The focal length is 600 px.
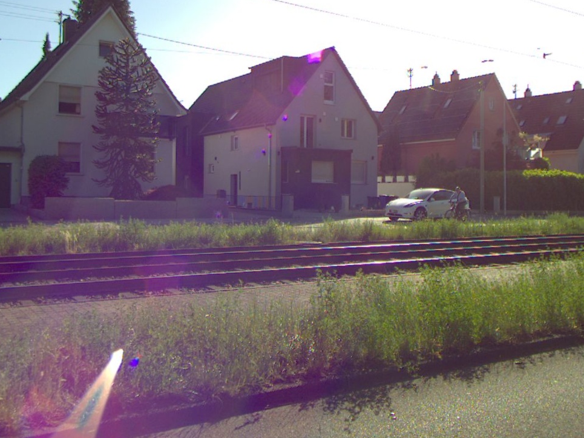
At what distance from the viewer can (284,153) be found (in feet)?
117

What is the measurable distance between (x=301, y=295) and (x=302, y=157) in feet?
92.7

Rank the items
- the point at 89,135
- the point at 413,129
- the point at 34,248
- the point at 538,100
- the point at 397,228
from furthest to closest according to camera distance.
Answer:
1. the point at 538,100
2. the point at 413,129
3. the point at 89,135
4. the point at 397,228
5. the point at 34,248

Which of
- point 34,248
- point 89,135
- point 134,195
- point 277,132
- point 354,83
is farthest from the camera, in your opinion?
point 354,83

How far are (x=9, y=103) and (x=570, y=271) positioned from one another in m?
27.4

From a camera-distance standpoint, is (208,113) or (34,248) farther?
(208,113)

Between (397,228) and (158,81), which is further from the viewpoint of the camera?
(158,81)

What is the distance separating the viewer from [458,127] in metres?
45.7

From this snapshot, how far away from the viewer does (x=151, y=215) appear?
2530cm

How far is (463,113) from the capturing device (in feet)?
151

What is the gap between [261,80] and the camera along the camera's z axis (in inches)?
1587

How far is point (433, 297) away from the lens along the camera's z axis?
6326mm

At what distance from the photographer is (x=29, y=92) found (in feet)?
90.3

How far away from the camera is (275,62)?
37.9m

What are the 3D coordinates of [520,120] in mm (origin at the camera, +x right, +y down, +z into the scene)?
(22542, -9563, 61181)

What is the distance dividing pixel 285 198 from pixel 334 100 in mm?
11548

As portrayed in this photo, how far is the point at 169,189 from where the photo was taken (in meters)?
28.1

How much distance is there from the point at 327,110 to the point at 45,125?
17628 mm

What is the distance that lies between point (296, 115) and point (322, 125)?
213cm

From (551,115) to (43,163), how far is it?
4941 centimetres

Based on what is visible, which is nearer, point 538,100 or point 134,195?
point 134,195

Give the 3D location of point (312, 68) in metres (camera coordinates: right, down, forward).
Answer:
(1.25, -9.12, 37.15)

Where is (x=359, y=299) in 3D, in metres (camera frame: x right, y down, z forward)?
(0.67, 0.78, 6.22)
